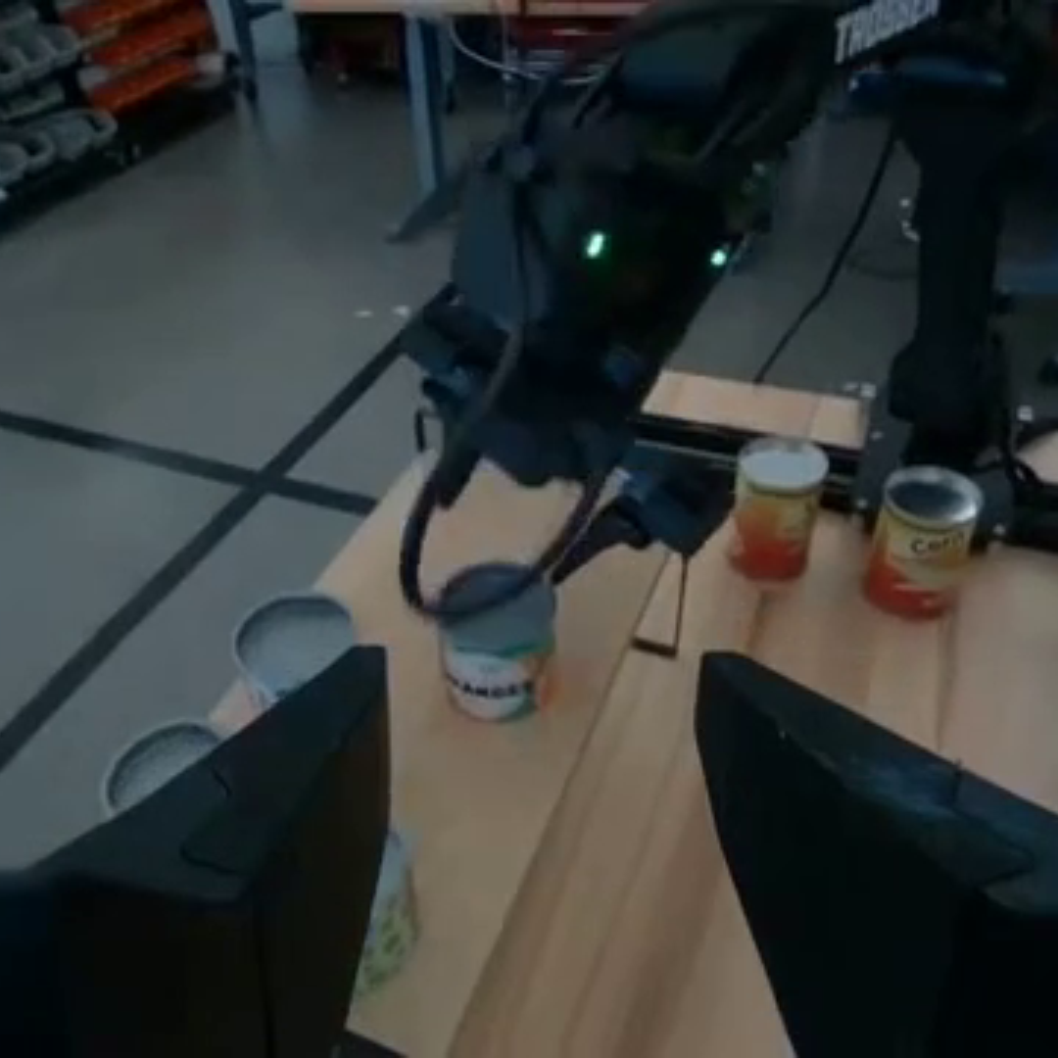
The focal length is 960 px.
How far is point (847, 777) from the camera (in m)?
0.07
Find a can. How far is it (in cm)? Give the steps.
Pixel: (930, 498)
Edge pixels: (905, 616), (940, 468)
Size in pixels = √((940 − 905)² + (616 − 468)²) = 152 px
Physical size ≈ 11.7 cm
Distance from the camera = focal length × physical size ÷ size in pixels = 960 × 11.7 ÷ 152 = 73.9 cm
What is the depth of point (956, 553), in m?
0.70
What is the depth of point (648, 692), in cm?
70.5
